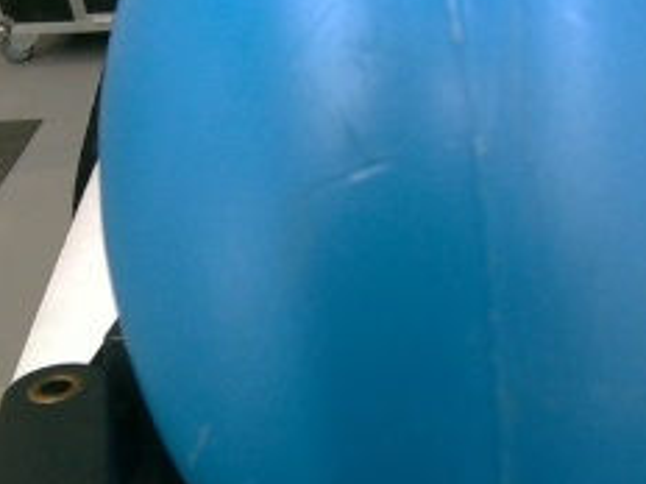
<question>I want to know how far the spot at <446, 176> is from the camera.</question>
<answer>approximately 5.3 centimetres</answer>
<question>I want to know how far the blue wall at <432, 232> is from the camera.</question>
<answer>approximately 5.3 centimetres</answer>
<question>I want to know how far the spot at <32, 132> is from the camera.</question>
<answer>approximately 163.1 centimetres</answer>
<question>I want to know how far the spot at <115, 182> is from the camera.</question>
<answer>approximately 6.7 centimetres</answer>
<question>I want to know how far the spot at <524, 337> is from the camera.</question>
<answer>approximately 5.4 centimetres</answer>
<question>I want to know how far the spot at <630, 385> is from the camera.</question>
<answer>approximately 5.7 centimetres</answer>
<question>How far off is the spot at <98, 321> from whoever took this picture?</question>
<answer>approximately 24.3 centimetres</answer>
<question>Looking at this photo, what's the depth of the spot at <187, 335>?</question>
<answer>approximately 6.1 centimetres</answer>
